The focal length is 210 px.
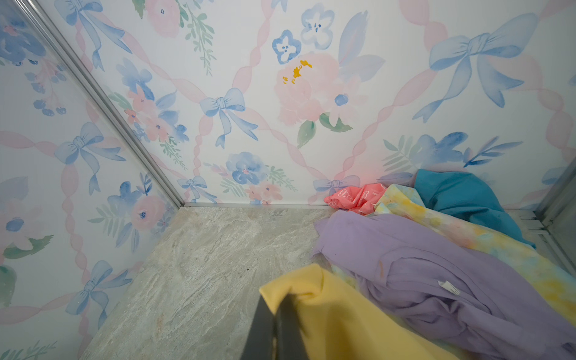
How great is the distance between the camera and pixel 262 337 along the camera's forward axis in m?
0.065

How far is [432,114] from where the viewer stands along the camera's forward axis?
488 mm

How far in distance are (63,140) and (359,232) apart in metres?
0.821

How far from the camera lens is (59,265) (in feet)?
1.715

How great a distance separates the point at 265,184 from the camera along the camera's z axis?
738 mm

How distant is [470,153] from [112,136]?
41.32 inches

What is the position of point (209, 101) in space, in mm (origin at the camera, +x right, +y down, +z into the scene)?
(-227, -209, 576)

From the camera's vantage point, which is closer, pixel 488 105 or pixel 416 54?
pixel 416 54

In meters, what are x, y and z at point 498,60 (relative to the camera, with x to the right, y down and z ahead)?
(0.382, -0.204, 0.407)

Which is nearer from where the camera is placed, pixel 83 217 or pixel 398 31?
pixel 398 31

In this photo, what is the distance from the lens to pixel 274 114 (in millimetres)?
566

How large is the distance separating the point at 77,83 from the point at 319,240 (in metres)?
0.822

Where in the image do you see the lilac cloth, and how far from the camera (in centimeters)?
[426, 268], 40.0 centimeters

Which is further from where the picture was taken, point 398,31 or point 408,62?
point 408,62

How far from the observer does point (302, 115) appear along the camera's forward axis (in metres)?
0.551

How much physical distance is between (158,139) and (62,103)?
250 mm

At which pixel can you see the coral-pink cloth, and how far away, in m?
[355,195], 0.645 m

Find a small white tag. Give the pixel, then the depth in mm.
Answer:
(449, 287), 380 mm

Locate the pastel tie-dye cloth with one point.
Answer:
(474, 233)

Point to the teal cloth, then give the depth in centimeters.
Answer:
(468, 199), 54.2 centimeters

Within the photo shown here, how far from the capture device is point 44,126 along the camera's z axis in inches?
19.87

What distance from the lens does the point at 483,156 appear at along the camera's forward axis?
1.725 ft
